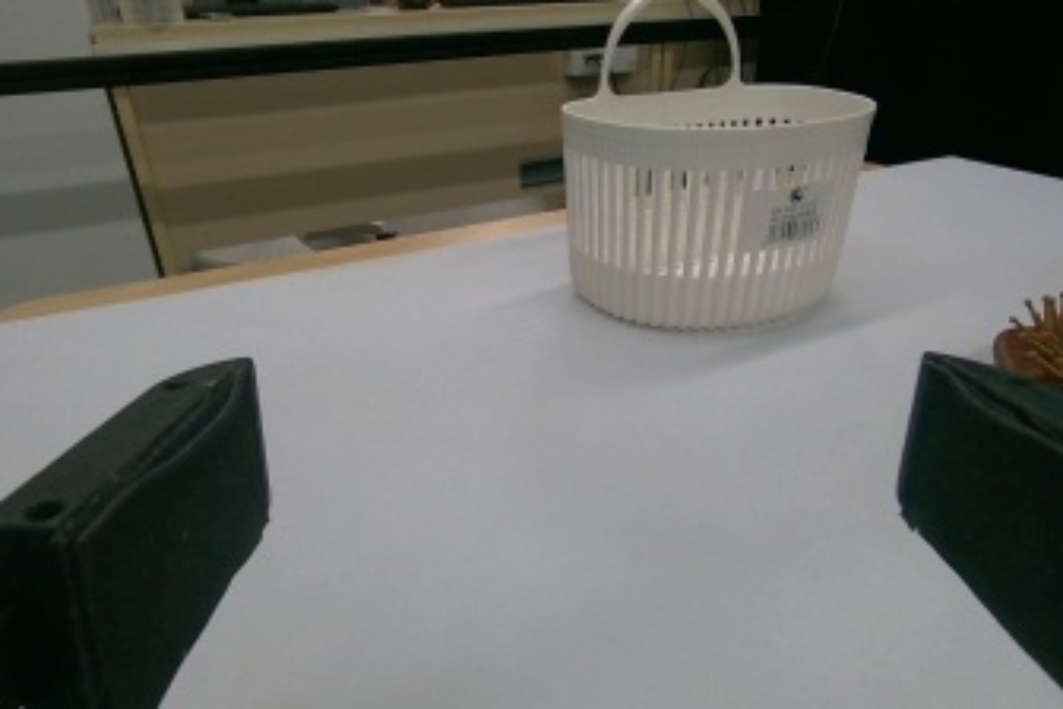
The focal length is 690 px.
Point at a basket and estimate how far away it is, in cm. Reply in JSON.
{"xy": [713, 172], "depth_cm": 30.3}
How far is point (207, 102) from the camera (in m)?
1.285
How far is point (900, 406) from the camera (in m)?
0.281
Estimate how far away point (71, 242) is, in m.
1.272
